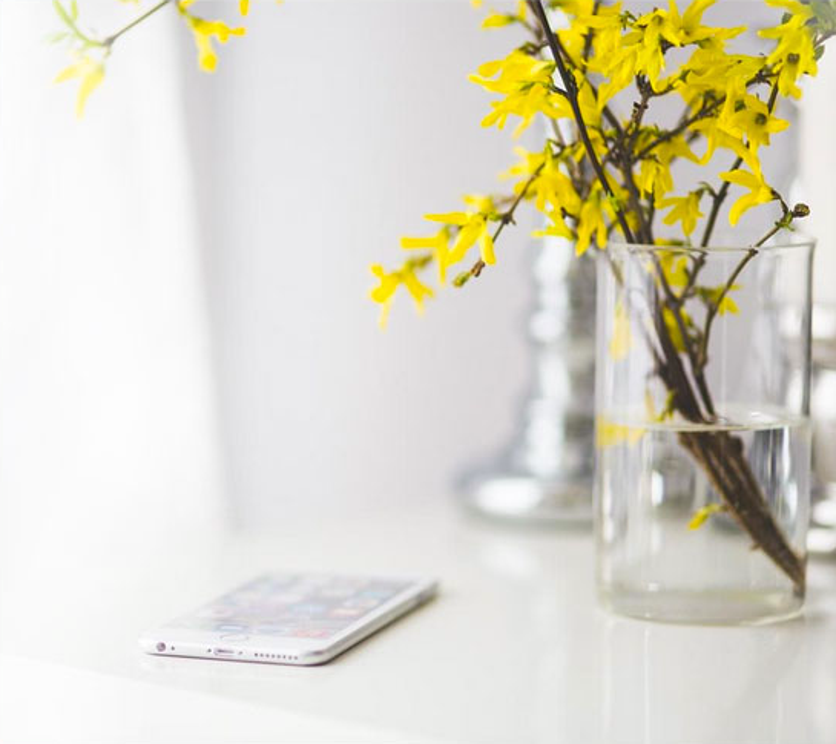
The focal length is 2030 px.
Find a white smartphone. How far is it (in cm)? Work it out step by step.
Position in the image: (290, 617)
Endpoints: (140, 645), (434, 592)
Size in the image = √((434 − 140)² + (645 − 592)²) = 299 px
True size ≈ 11.1 cm
Depth = focal length × true size / size in the image = 2030 × 11.1 / 299 = 75.4 cm
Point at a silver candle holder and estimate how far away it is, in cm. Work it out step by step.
Position in the image: (549, 404)
Endpoints: (531, 520), (571, 244)
Size in the image = √((571 − 531)² + (520 − 244)²) = 279 px
True size ≈ 13.3 cm
Depth = focal length × true size / size in the image = 2030 × 13.3 / 279 = 96.8 cm
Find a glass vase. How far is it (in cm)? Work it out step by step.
Position in the image: (703, 431)
Endpoints: (700, 622), (703, 250)
Size in the image = √((703 − 700)² + (622 − 250)²) = 372 px
True size ≈ 13.8 cm
Depth = focal length × true size / size in the image = 2030 × 13.8 / 372 = 75.3 cm
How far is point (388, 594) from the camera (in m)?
0.788
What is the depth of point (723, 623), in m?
0.754
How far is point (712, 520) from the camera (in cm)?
74.8
